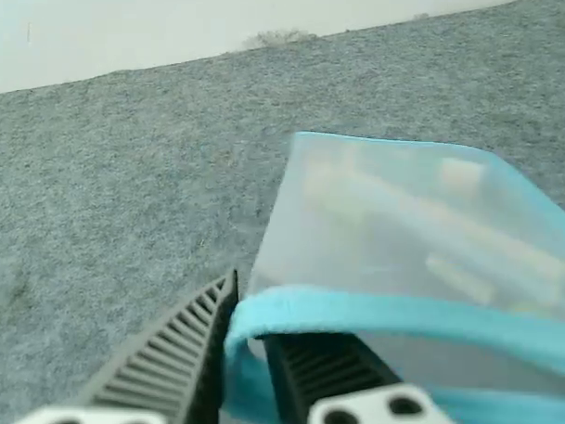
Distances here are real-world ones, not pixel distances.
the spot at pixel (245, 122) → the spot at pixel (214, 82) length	69 millimetres
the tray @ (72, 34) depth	tray not found
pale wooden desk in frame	nope
